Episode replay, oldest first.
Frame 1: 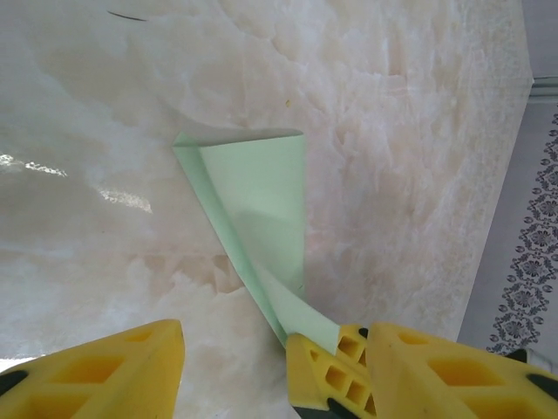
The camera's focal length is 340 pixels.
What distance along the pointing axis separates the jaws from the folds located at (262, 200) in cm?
10.2 centimeters forward.
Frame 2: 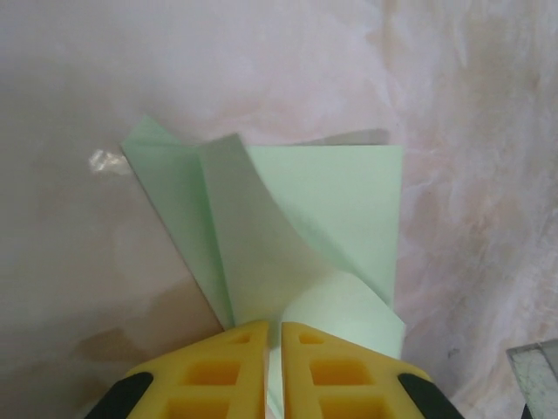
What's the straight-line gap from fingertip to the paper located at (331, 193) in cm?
Close to 4.4 centimeters.
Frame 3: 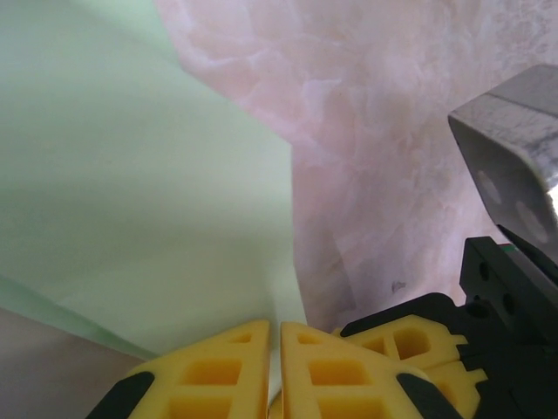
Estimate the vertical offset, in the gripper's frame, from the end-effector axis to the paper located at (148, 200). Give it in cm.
Offset is 4.0 centimeters up.
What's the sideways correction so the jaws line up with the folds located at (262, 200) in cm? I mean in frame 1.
Roughly 0.7 centimeters left for the folds located at (262, 200).
